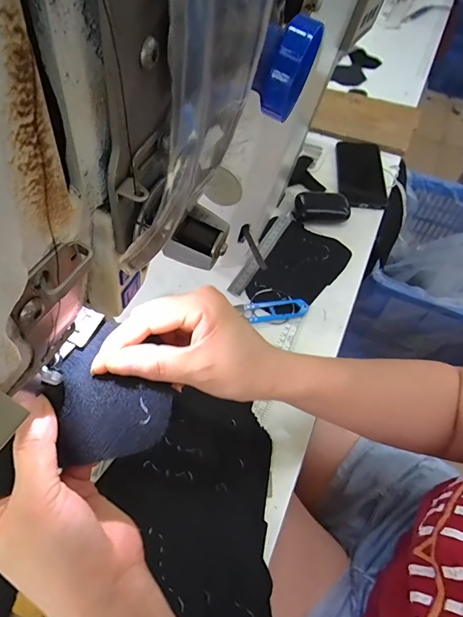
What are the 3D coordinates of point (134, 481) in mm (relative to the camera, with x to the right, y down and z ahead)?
(-89, 157, 343)

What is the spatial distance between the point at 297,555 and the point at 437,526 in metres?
0.226

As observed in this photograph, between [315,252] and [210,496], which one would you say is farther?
[315,252]

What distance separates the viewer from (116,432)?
0.225 metres

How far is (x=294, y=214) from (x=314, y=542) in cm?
45.9

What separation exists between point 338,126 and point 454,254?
35.7cm

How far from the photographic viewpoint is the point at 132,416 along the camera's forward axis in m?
0.231

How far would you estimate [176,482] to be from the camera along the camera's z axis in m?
0.352

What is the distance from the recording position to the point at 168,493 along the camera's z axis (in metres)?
0.346

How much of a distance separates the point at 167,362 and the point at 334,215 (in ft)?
1.468

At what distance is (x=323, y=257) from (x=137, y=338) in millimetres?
371

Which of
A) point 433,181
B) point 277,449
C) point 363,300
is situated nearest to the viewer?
point 277,449

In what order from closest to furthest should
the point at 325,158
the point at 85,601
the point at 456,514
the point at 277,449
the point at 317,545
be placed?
the point at 85,601 → the point at 456,514 → the point at 277,449 → the point at 317,545 → the point at 325,158

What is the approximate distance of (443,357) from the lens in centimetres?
82.5

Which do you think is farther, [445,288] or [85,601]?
[445,288]

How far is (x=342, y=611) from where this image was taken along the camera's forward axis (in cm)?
41.1

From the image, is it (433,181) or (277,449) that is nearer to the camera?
(277,449)

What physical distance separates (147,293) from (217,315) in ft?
0.851

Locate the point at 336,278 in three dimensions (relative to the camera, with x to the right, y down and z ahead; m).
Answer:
(0.147, -0.043, 0.527)

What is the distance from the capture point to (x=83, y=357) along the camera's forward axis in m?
0.236

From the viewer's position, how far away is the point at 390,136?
74.2cm

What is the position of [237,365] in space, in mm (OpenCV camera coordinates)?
(4, 37, 244)

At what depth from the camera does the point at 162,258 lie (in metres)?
0.477
